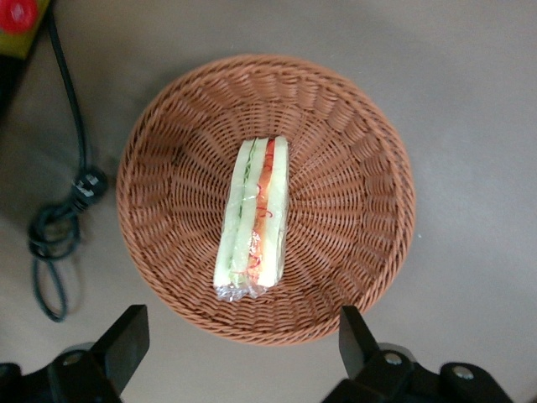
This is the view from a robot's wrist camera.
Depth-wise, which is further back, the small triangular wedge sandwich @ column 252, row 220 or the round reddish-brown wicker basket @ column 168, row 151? The round reddish-brown wicker basket
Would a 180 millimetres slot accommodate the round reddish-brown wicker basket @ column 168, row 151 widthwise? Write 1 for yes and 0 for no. 0
